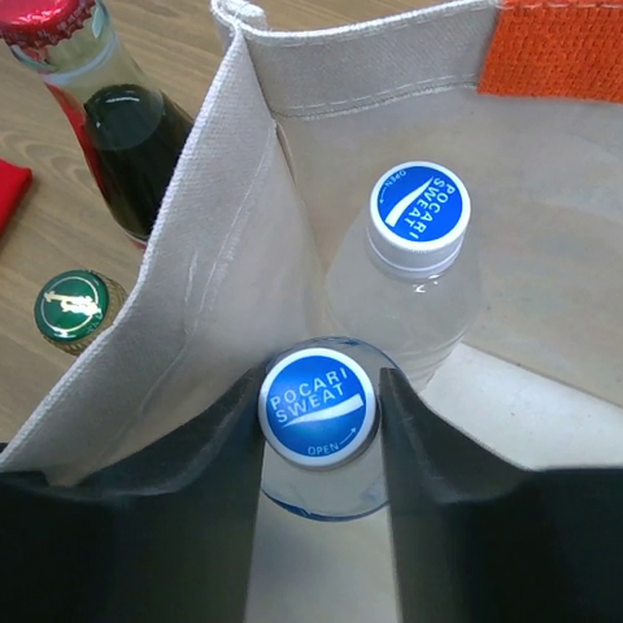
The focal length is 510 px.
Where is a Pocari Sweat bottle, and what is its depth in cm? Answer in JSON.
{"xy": [401, 282], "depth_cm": 16.5}
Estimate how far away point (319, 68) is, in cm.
12.1
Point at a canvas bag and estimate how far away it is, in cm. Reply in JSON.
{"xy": [615, 227], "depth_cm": 19.4}
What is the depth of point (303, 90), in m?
0.126
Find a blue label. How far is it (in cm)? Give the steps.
Position in the image: (419, 197)
Edge pixels: (378, 203), (462, 203)
Span in the image = 462 − 378 = 84 px
Physical span ≈ 2.4 cm
Depth = focal length × physical span ÷ span in the image = 510 × 2.4 ÷ 84 = 14.6 cm
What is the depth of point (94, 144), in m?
0.175
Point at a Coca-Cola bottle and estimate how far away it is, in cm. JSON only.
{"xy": [130, 129], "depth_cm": 17.0}
